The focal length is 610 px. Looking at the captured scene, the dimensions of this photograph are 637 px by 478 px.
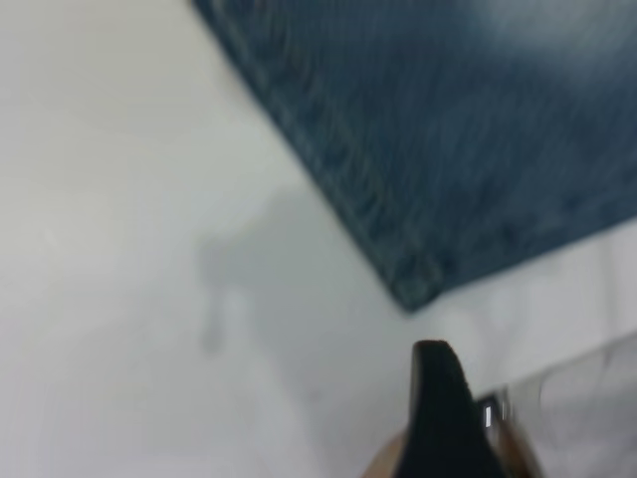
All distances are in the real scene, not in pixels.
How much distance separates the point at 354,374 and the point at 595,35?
6.26 inches

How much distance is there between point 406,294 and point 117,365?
0.421 feet

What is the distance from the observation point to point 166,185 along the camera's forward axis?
0.818 ft

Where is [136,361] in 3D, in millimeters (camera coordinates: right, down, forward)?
(-81, 50, 265)

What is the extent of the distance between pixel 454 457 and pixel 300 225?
0.552 feet

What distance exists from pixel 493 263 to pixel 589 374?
0.195 ft

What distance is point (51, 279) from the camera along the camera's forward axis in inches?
10.29

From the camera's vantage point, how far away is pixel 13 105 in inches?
9.83

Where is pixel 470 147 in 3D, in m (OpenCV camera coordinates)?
(0.055, -0.038, 0.233)

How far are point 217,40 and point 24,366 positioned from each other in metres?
0.164

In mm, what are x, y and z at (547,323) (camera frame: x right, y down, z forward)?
(88, 31, 244)

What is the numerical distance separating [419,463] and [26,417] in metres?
0.245

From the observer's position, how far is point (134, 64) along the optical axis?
0.795 ft

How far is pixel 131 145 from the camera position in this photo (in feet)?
0.813

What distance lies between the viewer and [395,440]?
10.22 inches

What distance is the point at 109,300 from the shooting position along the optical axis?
0.261 meters

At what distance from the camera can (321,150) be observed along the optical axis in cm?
23.8

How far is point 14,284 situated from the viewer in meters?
0.263
